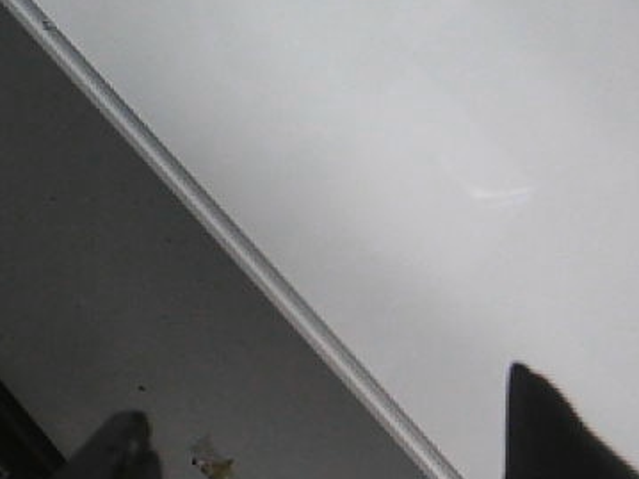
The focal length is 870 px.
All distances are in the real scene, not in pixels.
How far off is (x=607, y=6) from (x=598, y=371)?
144 mm

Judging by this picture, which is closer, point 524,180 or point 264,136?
point 524,180

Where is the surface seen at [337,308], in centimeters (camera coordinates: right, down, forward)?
(0.8, 3.3, 40.7)

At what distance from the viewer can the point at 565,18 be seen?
11.95 inches

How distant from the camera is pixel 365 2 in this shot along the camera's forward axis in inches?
13.69

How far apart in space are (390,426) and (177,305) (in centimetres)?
63.2

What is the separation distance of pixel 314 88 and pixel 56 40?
147 mm

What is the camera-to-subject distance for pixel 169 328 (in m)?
1.005

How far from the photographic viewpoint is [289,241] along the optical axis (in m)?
0.409

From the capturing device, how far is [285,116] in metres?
0.387

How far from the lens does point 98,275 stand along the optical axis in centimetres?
99.8

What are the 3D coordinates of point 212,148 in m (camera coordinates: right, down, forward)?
(-0.050, -0.043, 0.412)

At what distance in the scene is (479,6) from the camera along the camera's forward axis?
1.054 ft

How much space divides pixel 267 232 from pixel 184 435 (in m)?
0.644

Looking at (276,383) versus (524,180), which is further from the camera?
(276,383)

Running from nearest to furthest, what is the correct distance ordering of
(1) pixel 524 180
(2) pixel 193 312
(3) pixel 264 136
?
(1) pixel 524 180, (3) pixel 264 136, (2) pixel 193 312

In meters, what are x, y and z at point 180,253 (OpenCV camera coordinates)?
(-0.160, 0.016, 1.007)

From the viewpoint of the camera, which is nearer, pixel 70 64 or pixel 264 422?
pixel 70 64

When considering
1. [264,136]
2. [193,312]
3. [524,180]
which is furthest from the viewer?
[193,312]

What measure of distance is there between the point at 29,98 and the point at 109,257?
7.94 inches

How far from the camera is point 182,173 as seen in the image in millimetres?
427

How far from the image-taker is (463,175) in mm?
352

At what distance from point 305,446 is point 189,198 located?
64.4 centimetres
